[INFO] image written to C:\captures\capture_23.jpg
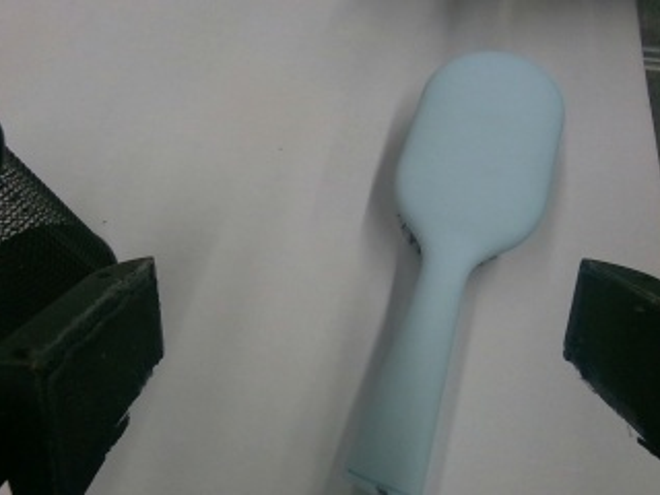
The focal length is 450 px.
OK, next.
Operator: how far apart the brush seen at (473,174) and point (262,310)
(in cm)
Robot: 11.8 cm.
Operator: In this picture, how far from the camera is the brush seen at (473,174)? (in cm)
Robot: 20.5 cm.
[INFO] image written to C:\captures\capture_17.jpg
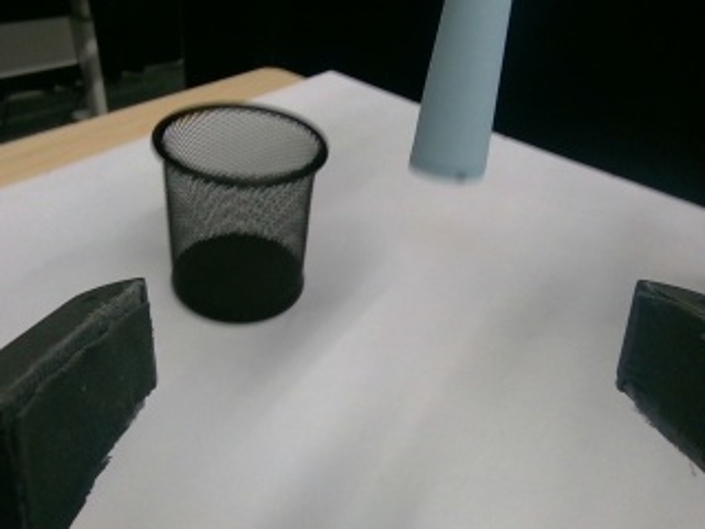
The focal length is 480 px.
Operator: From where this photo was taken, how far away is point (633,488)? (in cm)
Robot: 24.4 cm.
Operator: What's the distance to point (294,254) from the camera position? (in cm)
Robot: 27.2 cm.
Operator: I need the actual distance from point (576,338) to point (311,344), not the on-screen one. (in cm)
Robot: 17.9 cm.
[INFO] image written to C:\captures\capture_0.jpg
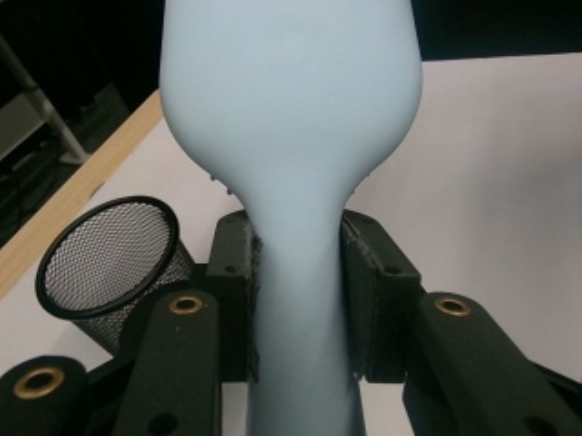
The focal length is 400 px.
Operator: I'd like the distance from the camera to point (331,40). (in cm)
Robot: 8.8 cm.
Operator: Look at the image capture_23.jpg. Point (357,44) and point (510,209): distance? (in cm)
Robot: 17.4 cm.
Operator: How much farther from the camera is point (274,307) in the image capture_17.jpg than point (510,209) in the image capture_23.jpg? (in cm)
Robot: 8.6 cm.
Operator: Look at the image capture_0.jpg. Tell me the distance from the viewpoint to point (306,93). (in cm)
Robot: 8.8 cm.
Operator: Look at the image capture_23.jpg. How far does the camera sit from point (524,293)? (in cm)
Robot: 22.0 cm.
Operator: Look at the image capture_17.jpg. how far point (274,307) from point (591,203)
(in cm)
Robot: 35.1 cm.
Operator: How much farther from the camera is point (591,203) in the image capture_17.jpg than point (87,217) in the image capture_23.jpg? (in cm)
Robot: 22.5 cm.
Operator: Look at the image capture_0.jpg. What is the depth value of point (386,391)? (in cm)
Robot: 23.9 cm.
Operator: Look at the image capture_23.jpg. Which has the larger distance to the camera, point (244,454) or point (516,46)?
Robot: Point (516,46).
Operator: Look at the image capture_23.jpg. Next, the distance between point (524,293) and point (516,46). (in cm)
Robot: 17.8 cm.
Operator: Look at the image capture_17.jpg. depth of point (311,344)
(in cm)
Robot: 27.9 cm.
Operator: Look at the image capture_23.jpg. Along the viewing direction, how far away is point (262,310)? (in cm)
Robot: 22.0 cm.
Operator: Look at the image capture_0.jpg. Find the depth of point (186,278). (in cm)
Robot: 23.8 cm.
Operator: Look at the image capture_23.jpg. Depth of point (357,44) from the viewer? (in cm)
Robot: 30.7 cm.
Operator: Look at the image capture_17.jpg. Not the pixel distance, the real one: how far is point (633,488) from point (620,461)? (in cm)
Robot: 1.4 cm.
